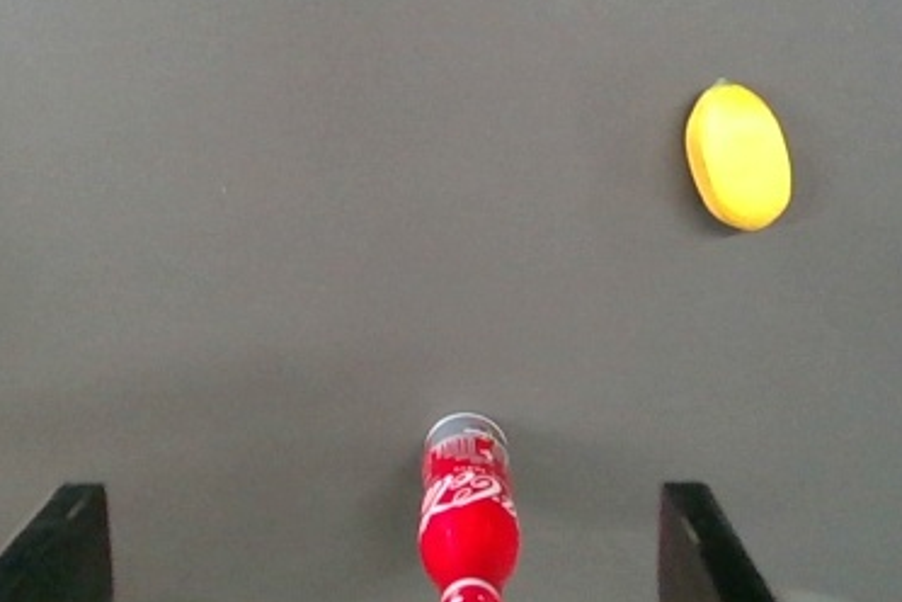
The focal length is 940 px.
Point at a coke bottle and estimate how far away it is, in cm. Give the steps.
Position in the image: (469, 537)
Edge pixels: (418, 537), (520, 537)
Span in pixels = 520 - 418 = 102 px
Physical span ≈ 5.1 cm
Distance = focal length · physical span / span in pixels = 940 · 5.1 / 102 = 47.0 cm
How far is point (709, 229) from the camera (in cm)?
56.7
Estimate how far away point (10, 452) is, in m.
0.579
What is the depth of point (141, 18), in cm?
55.2
